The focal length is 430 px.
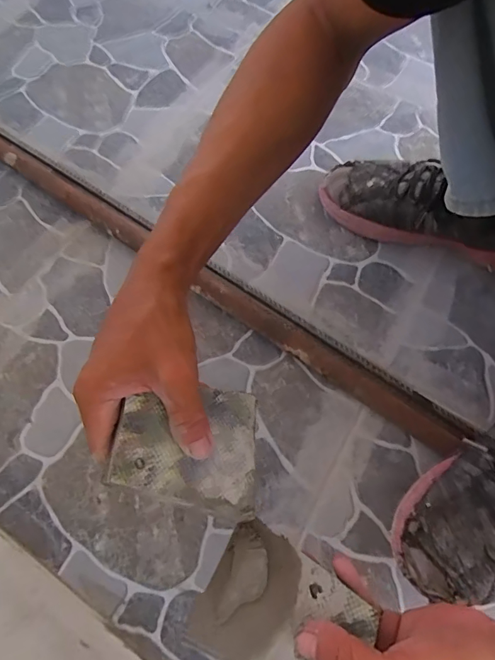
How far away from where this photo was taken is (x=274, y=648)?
0.275 metres

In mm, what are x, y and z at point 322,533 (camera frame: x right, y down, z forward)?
(70, 191, 412)

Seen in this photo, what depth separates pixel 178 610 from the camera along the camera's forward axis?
0.386 m

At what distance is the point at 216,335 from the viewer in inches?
18.96

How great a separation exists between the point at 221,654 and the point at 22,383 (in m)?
0.324

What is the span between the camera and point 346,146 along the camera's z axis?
592mm

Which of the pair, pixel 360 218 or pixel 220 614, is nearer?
pixel 220 614

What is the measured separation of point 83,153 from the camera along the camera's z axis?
573mm

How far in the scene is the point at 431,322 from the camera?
49.7 cm

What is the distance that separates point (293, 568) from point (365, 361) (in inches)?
9.16

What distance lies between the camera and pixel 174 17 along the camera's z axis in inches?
27.17

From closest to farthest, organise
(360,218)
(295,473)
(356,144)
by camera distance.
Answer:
(295,473) → (360,218) → (356,144)

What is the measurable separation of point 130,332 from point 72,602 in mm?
270

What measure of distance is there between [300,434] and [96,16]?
2.437ft

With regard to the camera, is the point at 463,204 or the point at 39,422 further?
the point at 39,422

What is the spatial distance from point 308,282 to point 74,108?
0.431 meters

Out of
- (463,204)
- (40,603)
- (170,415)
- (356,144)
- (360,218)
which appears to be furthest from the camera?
(356,144)

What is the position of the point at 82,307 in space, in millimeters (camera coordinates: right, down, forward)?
(-193, -27, 494)

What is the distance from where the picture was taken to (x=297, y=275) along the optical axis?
51.5cm

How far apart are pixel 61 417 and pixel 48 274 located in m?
0.172

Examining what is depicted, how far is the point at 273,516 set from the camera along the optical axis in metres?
0.417

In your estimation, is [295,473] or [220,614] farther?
[295,473]

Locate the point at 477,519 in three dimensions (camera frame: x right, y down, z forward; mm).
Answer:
(186, 153, 359)
